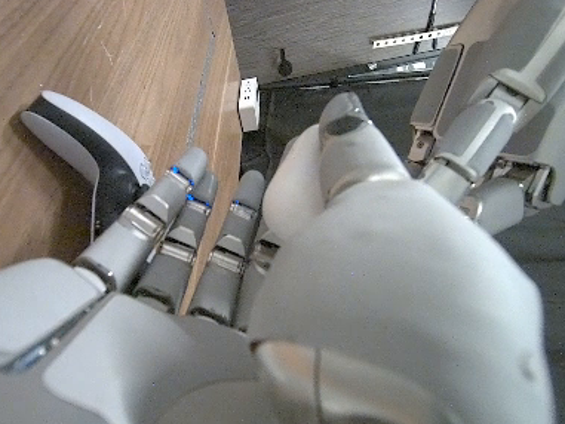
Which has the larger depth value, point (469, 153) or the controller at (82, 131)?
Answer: the controller at (82, 131)
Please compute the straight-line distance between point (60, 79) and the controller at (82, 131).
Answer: About 6.1 cm, straight-line.
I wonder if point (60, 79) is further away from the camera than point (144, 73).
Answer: No.
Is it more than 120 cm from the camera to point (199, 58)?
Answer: No.
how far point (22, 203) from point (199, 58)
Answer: Close to 47.7 cm.
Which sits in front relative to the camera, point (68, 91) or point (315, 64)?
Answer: Point (68, 91) sits closer.
